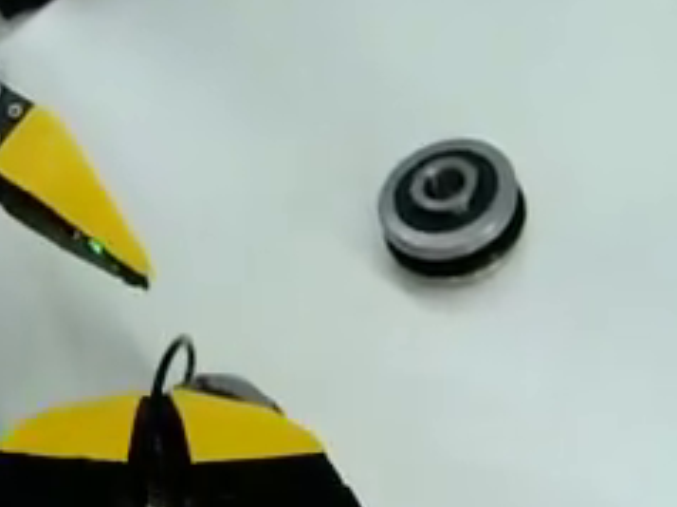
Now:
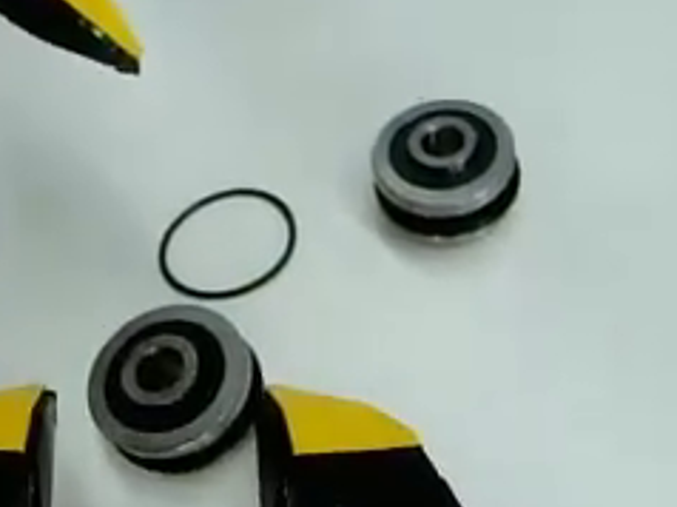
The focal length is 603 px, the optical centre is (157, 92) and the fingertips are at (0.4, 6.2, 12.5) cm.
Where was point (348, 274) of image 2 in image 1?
[364, 325]
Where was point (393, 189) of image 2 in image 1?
[402, 237]
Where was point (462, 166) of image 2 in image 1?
[466, 206]
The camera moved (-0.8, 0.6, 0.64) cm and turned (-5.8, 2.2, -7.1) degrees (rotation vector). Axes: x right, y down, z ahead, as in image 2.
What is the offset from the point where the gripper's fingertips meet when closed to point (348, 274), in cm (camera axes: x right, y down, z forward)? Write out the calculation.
In image 1: (364, 325)
Lens distortion: too large to triangulate
Depth: about 15.5 cm
Right of the camera: about 5.3 cm
Down from the camera: about 5.0 cm
From the fingertips = (right, down, depth) - fingertips = (5.3, 5.0, 15.5) - (0.4, 6.2, 12.5) = (4.9, -1.2, 3.0) cm
Would closing now pinch that exact spot? no
